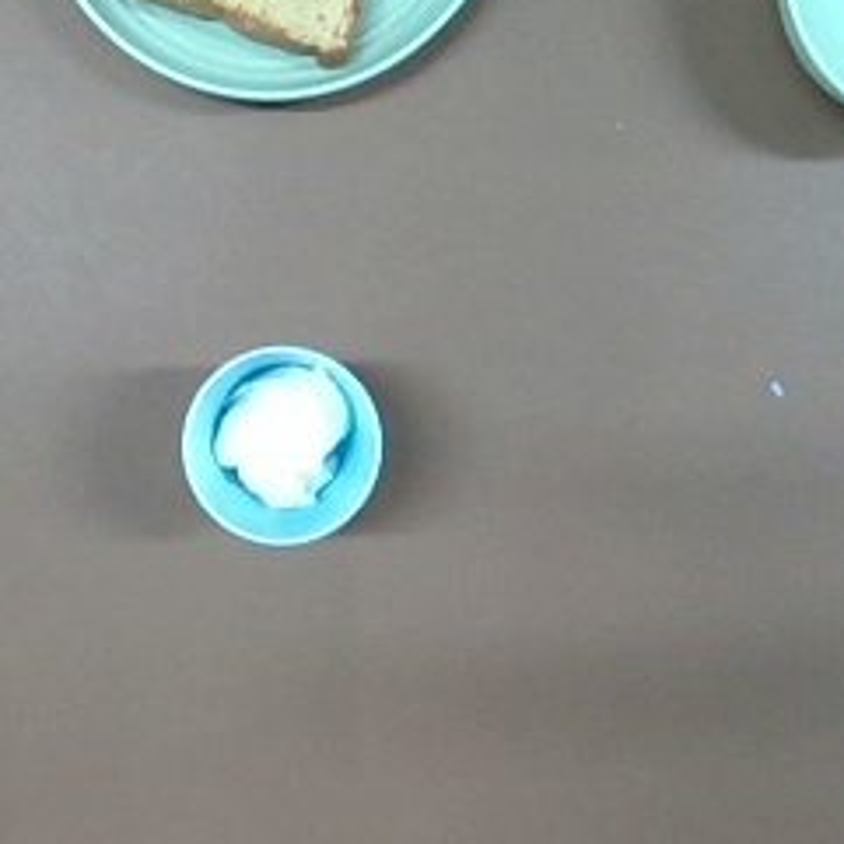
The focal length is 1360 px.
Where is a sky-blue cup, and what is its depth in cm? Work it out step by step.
Position in the image: (229, 502)
Edges: (281, 348), (281, 544)
Apparent span = 544 - 348 = 196 px
Physical span ≈ 8.0 cm
Distance from the camera = focal length · physical span / apparent span = 1360 · 8.0 / 196 = 55.5 cm
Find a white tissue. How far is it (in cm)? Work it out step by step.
Position in the image: (281, 425)
Edges: (231, 397), (333, 465)
Apparent span = √((333 - 231)² + (465 - 397)²) = 123 px
Physical span ≈ 5.1 cm
Distance from the camera = focal length · physical span / apparent span = 1360 · 5.1 / 123 = 56.4 cm
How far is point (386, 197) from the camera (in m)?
0.58
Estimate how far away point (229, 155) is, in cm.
58.3
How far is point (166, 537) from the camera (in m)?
0.61
